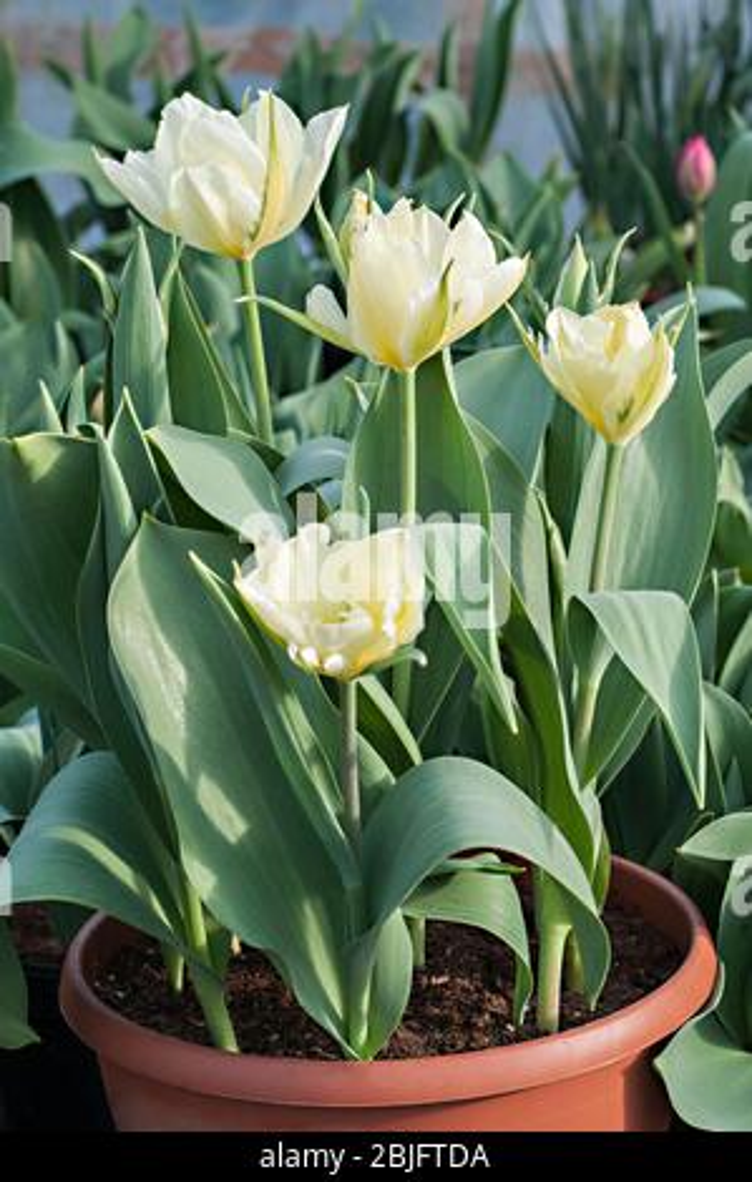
(1) If I'm looking through this camera, how far away is the tulip leaf at (232, 768)? Answer in a sentence.
Solution: Along the camera's viewing axis, the tulip leaf at (232, 768) is 1.36 m out.
(2) How far is the pot rim from where the picture was taken? Tell me briefly.
Solution: The depth of the pot rim is 1.35 m.
(3) How far does the camera sit from the terracotta flower pot? Answer in a sentence.
Solution: The scene depth at the terracotta flower pot is 1.35 m.
(4) is the cream-colored bloom at (230, 172) further away than 1.9 m from cam
Solution: No
(5) Estimate the distance from the camera to the green stem at (408, 667). Answer in a sentence.
Solution: The distance from the camera to the green stem at (408, 667) comes out to 1.44 m.
